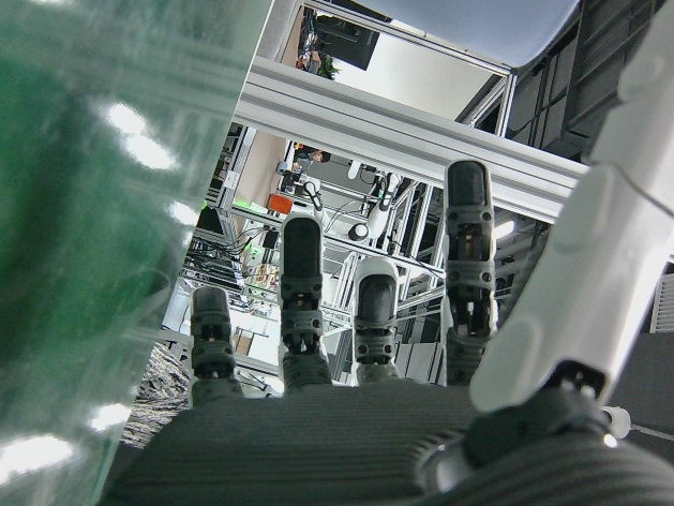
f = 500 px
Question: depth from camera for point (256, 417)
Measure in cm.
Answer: 15.5 cm

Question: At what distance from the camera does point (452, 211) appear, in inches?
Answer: 8.3 in

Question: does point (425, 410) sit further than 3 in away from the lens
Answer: Yes

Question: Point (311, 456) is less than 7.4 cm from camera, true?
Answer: No

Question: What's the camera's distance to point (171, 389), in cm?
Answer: 133.7 cm

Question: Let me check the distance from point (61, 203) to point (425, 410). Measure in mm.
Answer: 118 mm

